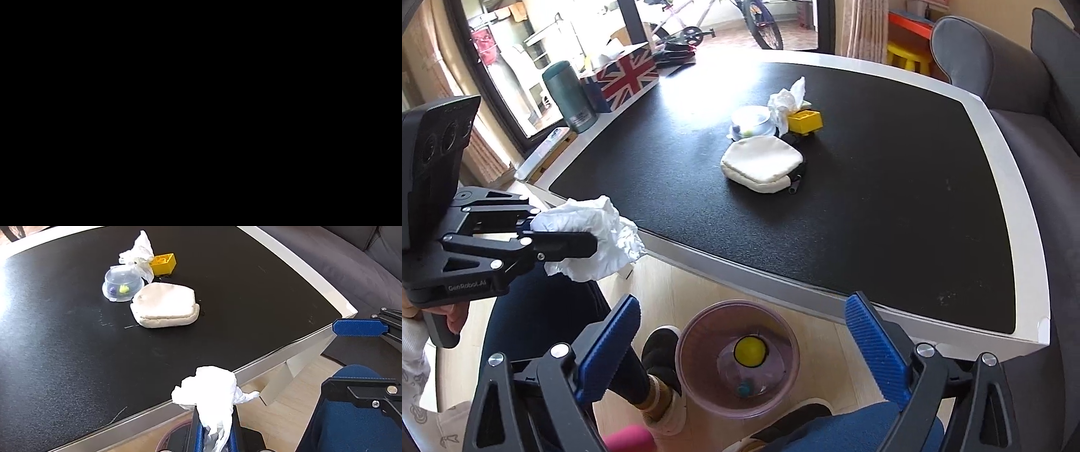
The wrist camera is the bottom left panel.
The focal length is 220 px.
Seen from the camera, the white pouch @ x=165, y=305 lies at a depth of 257 mm.
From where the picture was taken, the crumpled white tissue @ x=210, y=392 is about 112 mm away.
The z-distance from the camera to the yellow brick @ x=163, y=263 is 290 mm.
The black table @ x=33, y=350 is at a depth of 196 mm.
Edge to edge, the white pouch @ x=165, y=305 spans 81 mm.
